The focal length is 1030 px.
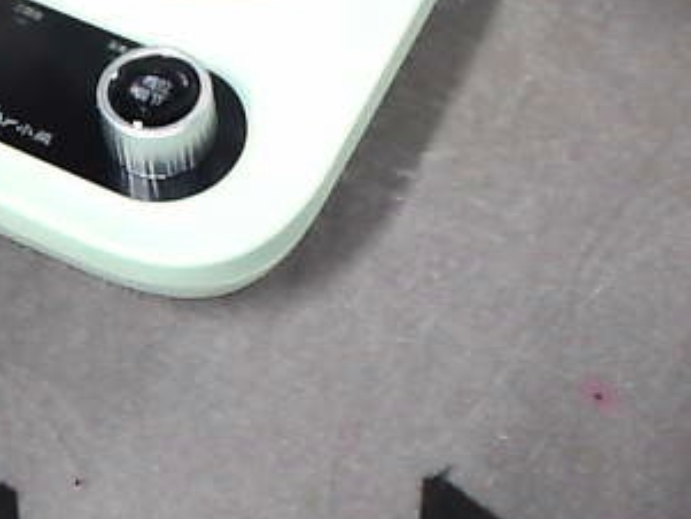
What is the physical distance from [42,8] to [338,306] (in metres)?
0.14

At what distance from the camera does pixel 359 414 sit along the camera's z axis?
0.32m

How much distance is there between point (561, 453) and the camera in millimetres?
324

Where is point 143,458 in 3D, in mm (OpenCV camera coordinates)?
(-62, 61, 312)

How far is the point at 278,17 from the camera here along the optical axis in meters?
0.33

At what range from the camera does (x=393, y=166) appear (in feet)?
1.21

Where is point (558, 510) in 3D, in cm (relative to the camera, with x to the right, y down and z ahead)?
(6.2, 7.4, 31.5)

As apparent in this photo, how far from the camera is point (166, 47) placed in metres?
0.29

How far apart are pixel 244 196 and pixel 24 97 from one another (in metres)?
0.07

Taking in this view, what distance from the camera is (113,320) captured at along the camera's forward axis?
0.33 metres

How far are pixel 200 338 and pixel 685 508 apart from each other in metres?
0.15

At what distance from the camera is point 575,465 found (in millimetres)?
322

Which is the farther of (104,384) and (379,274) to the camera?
(379,274)

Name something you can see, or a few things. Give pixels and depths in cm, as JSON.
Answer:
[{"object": "table", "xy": [609, 481], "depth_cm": 32.1}, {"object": "black panel", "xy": [47, 111], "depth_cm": 30.1}]

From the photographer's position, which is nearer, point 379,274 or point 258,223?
point 258,223

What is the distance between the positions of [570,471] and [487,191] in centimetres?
10.0

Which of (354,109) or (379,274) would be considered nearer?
(354,109)

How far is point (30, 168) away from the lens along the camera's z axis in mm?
292
